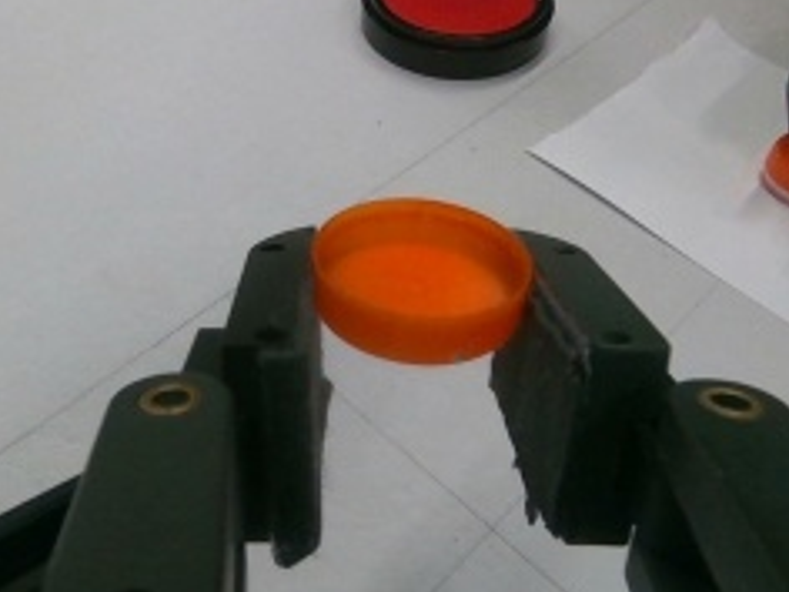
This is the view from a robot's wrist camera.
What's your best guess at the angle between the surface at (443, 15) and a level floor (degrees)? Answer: 0 degrees
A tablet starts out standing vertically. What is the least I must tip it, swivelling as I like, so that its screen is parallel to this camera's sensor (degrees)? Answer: 51 degrees
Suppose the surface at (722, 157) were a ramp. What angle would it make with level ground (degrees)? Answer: 0 degrees
